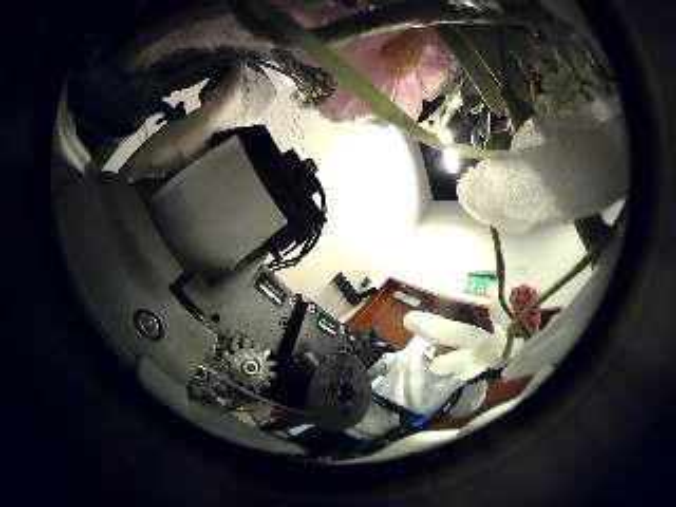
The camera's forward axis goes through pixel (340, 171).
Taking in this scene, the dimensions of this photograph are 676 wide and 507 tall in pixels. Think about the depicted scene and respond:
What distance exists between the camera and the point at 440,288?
1.178 m

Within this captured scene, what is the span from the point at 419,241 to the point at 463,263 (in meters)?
0.611

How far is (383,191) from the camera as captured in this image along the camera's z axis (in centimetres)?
173.6

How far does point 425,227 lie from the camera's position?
196.5 centimetres

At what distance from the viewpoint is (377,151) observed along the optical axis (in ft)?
5.737

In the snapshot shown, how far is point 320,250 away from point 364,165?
901mm

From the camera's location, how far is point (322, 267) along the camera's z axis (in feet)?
3.949

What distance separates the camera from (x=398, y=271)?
153.4 cm

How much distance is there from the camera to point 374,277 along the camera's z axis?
1538 millimetres

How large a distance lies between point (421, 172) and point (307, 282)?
2120 mm

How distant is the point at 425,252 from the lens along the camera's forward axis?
162.2 centimetres

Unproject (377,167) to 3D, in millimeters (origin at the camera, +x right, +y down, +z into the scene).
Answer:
(398, -41, 1717)

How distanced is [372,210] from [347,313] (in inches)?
43.45

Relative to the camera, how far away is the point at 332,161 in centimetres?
139.6

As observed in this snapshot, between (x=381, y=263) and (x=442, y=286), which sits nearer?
(x=442, y=286)

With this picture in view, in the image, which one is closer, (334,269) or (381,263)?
(334,269)

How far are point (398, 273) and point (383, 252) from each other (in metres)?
0.294

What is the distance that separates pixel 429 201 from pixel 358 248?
1.621 m

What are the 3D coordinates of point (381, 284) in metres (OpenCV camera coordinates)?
(0.435, 1.200, 1.455)

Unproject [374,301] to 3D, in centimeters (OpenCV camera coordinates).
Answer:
(33.7, 126.9, 127.4)
